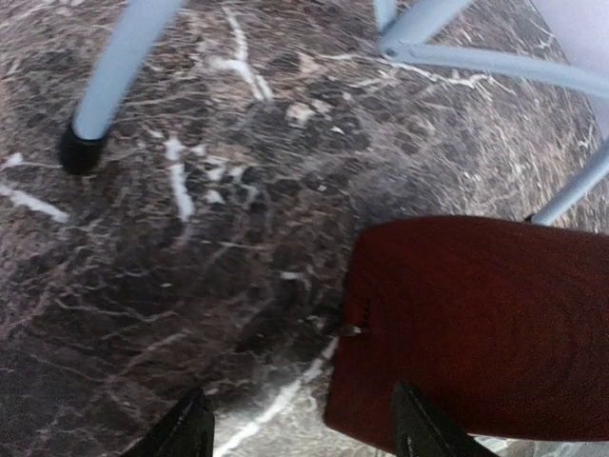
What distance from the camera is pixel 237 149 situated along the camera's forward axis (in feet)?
0.486

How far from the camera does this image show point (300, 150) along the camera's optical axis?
0.523 ft

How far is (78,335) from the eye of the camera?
0.359 ft

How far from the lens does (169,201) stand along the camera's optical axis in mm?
133

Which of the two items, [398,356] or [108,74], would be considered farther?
[398,356]

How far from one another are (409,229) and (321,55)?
0.119m

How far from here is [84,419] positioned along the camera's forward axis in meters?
0.103

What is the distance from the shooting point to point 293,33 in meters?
0.172

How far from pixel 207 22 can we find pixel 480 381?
0.205 m

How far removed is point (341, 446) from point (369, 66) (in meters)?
0.222

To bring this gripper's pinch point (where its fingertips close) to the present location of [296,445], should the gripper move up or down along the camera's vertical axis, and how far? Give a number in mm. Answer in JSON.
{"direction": "down", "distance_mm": 49}

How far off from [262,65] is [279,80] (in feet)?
0.042

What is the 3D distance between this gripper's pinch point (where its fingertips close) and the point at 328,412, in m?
0.060

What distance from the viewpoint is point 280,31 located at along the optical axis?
0.553 feet

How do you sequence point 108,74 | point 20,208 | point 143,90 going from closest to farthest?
point 108,74, point 20,208, point 143,90

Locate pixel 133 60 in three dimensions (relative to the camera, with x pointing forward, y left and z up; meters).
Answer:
(0.077, 0.047, 0.048)

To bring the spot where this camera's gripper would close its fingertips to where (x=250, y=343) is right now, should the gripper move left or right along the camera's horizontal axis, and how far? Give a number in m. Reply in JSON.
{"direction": "left", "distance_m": 0.022}

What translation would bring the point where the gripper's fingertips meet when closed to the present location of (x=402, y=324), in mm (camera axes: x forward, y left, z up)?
(20, -37, 19)

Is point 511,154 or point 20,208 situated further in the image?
point 511,154

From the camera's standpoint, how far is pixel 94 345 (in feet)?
0.366

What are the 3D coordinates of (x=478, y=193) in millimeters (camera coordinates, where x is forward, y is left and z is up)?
(206, -128, 25)

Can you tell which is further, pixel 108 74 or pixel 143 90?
pixel 143 90

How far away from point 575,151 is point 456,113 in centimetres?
26.5

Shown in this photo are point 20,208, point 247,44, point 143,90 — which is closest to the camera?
point 20,208

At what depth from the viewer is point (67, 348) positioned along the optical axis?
0.106 meters

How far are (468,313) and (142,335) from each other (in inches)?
4.81

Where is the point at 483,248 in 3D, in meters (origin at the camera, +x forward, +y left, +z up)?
(0.092, -0.059, -0.006)
